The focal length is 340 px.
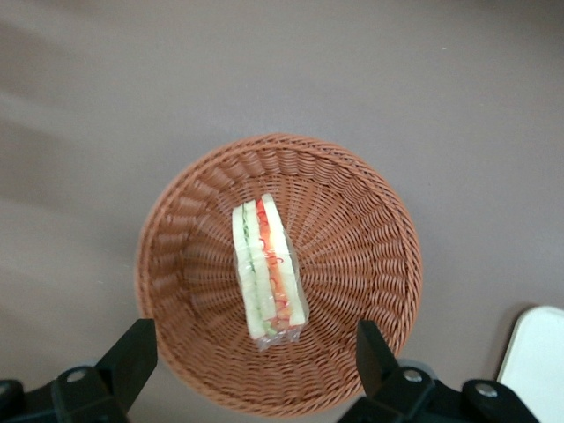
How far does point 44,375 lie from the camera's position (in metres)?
0.400

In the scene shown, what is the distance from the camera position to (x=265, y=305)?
281 millimetres

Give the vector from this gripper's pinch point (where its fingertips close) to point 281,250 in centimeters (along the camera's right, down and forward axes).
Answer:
(1.0, -2.1, 14.5)

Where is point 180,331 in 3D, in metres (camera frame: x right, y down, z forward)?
(-0.113, 0.126, 0.371)

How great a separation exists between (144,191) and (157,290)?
115 mm

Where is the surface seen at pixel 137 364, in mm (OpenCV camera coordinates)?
(-56, 57, 130)

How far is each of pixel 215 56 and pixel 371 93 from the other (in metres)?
0.185

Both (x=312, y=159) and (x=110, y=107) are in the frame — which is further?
(x=110, y=107)

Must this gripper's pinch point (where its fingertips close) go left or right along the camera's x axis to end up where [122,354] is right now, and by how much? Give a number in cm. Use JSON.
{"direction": "left", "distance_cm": 4.4}

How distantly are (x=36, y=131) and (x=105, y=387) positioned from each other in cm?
39.4

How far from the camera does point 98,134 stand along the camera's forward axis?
15.36 inches

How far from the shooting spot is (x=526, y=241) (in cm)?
41.1

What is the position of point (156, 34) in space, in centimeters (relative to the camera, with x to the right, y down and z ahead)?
(-14.6, -20.7, 38.8)

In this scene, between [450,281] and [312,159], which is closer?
[312,159]

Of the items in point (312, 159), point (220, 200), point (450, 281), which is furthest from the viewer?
point (450, 281)

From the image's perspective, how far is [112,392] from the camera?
0.111 metres

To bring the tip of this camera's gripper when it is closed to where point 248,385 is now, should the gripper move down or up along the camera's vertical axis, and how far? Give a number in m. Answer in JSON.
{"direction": "down", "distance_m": 0.133}

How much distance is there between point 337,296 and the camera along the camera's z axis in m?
0.391

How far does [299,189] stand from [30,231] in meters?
0.314

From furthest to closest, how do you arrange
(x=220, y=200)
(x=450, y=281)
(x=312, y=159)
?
(x=450, y=281) → (x=220, y=200) → (x=312, y=159)

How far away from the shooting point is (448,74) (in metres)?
0.399

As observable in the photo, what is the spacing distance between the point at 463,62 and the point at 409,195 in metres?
0.168

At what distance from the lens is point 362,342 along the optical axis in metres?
0.135

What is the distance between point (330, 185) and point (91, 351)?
1.119 ft

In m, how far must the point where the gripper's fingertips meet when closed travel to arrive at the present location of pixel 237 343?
0.251

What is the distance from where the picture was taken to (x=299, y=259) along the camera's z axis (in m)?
0.386
